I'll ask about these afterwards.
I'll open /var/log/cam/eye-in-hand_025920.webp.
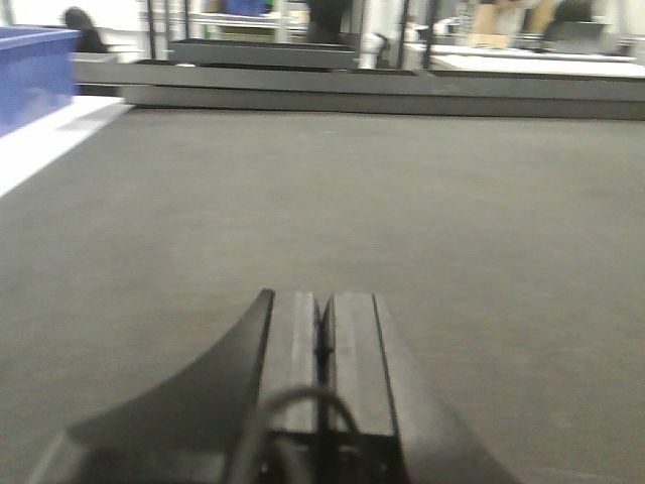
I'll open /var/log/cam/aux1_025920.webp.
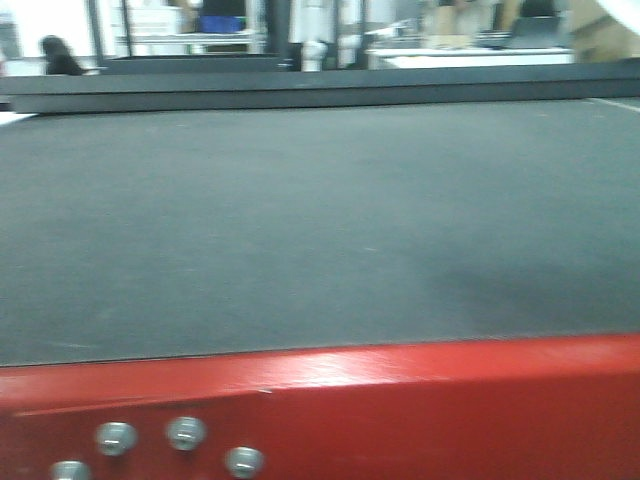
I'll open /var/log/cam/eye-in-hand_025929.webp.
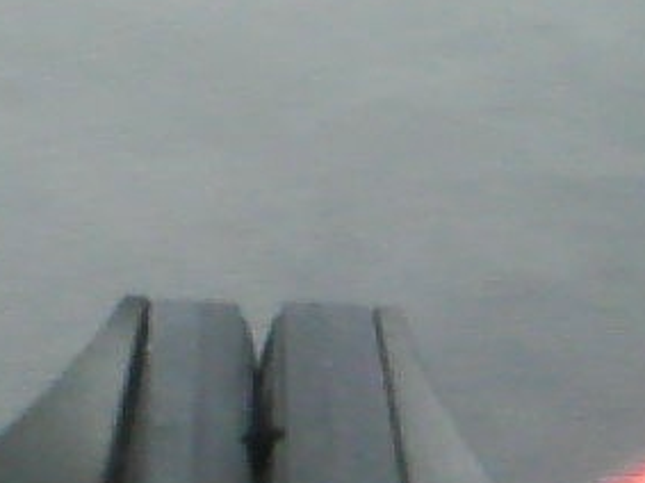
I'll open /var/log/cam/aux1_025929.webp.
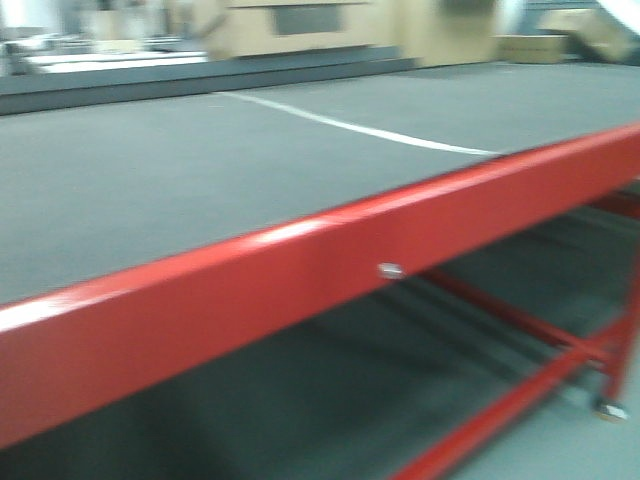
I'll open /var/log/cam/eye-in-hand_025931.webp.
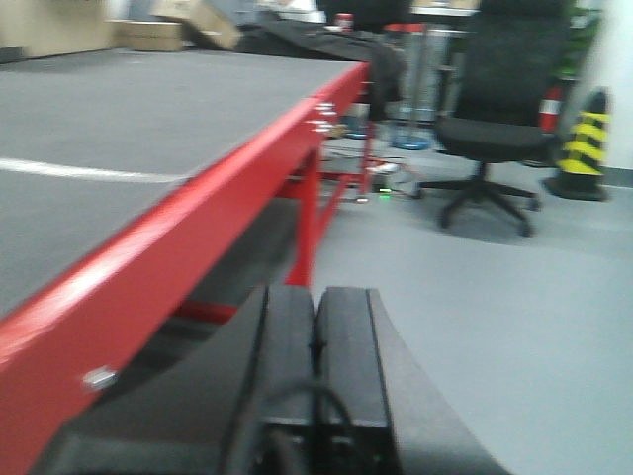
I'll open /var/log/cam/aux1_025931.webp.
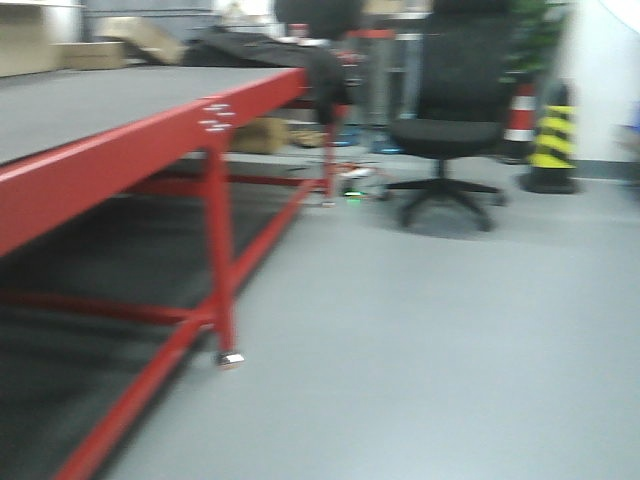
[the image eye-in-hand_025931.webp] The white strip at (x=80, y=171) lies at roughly 23.4 inches from the camera.
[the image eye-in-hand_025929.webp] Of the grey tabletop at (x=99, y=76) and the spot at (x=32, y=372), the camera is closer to the spot at (x=32, y=372).
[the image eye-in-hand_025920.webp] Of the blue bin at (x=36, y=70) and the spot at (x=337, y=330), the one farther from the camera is the blue bin at (x=36, y=70).
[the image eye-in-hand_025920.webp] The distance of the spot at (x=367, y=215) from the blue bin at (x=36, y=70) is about 25.8 inches.
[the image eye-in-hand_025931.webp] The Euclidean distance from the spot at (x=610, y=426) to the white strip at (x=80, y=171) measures 68.0 inches.
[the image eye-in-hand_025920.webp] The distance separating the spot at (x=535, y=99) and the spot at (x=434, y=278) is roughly 32.6 inches.
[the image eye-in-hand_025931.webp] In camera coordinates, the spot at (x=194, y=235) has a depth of 20.4 inches.
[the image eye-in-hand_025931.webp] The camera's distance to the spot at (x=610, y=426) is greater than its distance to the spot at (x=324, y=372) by 57.8 inches.
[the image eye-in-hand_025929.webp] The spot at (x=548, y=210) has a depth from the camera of 19.0 inches.
